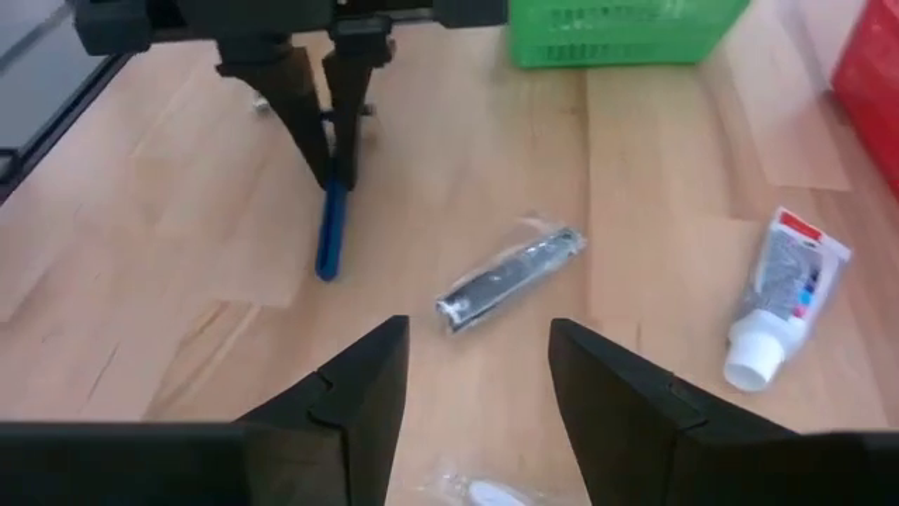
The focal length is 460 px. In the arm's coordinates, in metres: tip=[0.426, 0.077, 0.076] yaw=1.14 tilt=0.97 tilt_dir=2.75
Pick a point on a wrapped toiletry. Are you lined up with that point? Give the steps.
Wrapped toiletry: pixel (510, 277)
Going straight down, the gripper lands at: (487, 428)
Gap right in the image ≈ 0.013 m
Gap up in the image ≈ 0.062 m
Image right, in the arm's axes = (cos(yaw), sin(yaw)) = (cos(1.14), sin(1.14)) = (0.418, 0.909)
Image up, in the arm's axes = (-sin(yaw), cos(yaw)) = (-0.909, 0.418)
Move = gap right × image right + gap up × image up = 0.013 × (0.418, 0.909) + 0.062 × (-0.909, 0.418) = (-0.051, 0.038) m
Target = tip + move = (0.426, 0.077) + (-0.051, 0.038) = (0.375, 0.115) m
Distance to move = √((-0.051)² + 0.038²) = 0.064 m
Lined up (within 0.02 m)? 0.064 ≥ 0.02, so no
